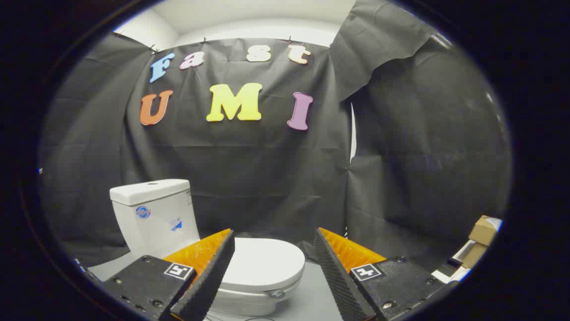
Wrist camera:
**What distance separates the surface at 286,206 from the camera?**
127.5 centimeters

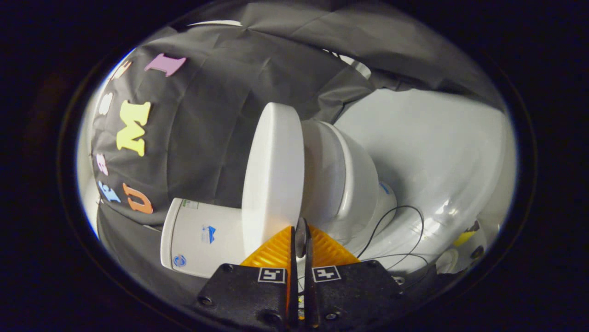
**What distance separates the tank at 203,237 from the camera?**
37.2 centimeters

